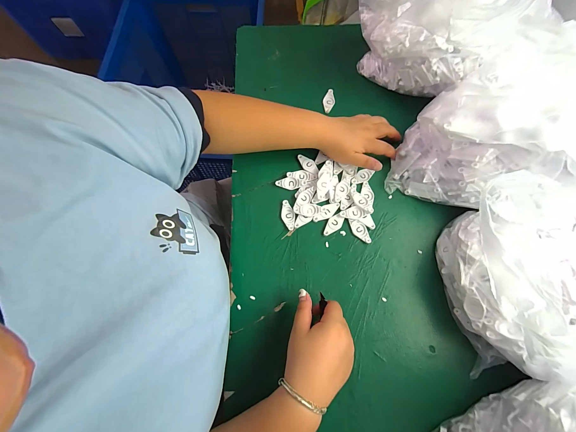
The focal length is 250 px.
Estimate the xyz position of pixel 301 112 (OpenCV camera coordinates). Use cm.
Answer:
(2.3, -17.1, 41.3)

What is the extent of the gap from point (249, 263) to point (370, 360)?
0.763ft

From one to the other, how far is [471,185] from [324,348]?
1.027 feet

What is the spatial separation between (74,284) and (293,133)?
334mm

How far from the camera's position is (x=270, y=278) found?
402mm

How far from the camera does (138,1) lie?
41.59 inches

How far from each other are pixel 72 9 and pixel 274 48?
1573 mm

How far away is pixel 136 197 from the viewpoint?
0.236 m

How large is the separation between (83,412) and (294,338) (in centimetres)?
20.7

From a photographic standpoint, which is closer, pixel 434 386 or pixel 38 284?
pixel 38 284

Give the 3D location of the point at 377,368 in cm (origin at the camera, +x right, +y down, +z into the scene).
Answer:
(13.0, 22.1, 36.0)

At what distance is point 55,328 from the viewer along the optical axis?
17.8cm

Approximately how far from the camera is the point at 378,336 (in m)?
0.371

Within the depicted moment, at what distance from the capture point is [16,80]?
7.43 inches

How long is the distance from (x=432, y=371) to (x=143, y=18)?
5.248ft

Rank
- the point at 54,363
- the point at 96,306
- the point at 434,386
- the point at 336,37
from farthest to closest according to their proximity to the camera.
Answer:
the point at 336,37, the point at 434,386, the point at 96,306, the point at 54,363

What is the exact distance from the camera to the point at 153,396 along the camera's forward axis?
0.672 feet

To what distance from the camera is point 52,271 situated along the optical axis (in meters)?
0.183

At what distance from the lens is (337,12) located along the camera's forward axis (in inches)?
31.46

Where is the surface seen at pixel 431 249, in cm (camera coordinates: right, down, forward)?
(23.8, 5.5, 41.2)

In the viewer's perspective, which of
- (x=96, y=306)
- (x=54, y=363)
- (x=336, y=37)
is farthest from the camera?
(x=336, y=37)

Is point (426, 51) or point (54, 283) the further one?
point (426, 51)

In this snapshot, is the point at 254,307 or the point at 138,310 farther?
the point at 254,307
